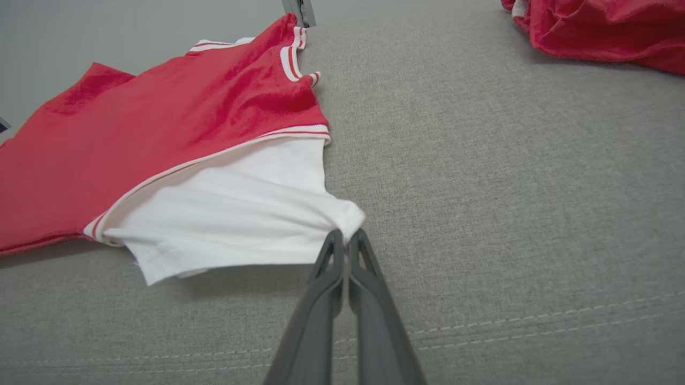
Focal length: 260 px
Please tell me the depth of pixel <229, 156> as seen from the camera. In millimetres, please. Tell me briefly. The z-distance from the camera to pixel <229, 156> is 178 mm.
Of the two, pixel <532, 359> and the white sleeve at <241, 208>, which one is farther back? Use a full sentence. Between pixel <532, 359> and the white sleeve at <241, 208>, the more distant from the lens is the white sleeve at <241, 208>.
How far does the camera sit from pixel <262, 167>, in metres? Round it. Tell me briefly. The z-distance from the camera to pixel <262, 167> is 0.17 m.
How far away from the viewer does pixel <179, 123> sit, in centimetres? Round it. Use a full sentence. From where the picture was taken, pixel <179, 123> is about 22 cm away.
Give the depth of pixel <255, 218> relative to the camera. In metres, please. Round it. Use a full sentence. From where the picture was taken, pixel <255, 218> is about 0.14 m away.
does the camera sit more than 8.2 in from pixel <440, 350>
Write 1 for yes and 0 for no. 0
